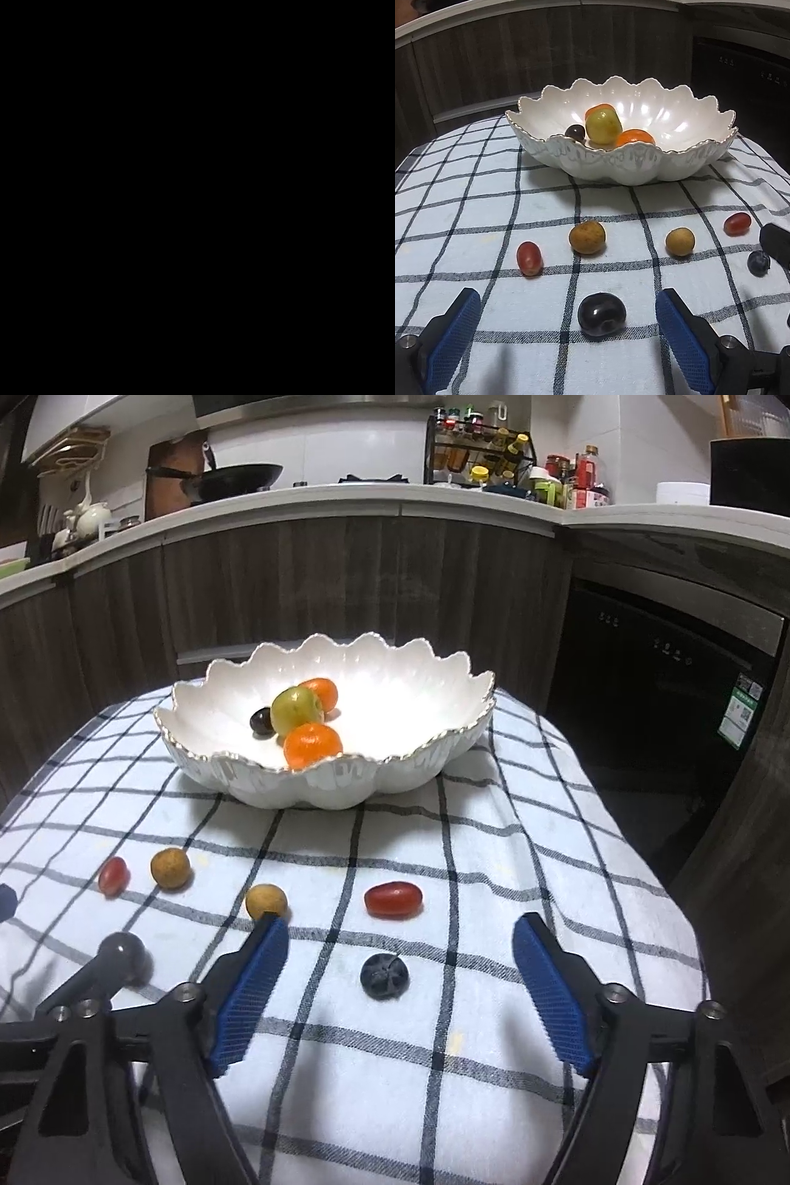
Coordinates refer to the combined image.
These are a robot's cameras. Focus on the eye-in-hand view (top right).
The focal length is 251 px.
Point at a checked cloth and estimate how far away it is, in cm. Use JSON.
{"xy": [473, 207], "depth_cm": 25.2}
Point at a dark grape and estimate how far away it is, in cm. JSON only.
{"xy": [602, 315], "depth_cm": 13.2}
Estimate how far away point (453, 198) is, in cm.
26.6
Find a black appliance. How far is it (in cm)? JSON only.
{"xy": [763, 109], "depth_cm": 45.8}
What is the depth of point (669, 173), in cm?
21.1
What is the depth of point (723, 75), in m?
0.57
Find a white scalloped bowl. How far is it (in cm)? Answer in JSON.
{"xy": [623, 165], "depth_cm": 19.7}
